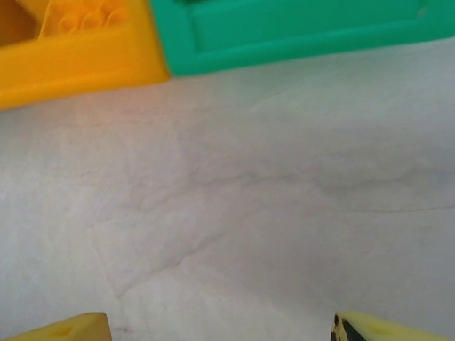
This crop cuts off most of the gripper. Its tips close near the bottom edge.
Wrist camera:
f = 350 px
Aligning with the orange bin at pixel (45, 51). Lateral correction? Vertical correction?
left 84 mm, up 63 mm

would 200 mm of forward travel leave the gripper short of the orange bin at pixel (45, 51)
Answer yes or no.
no

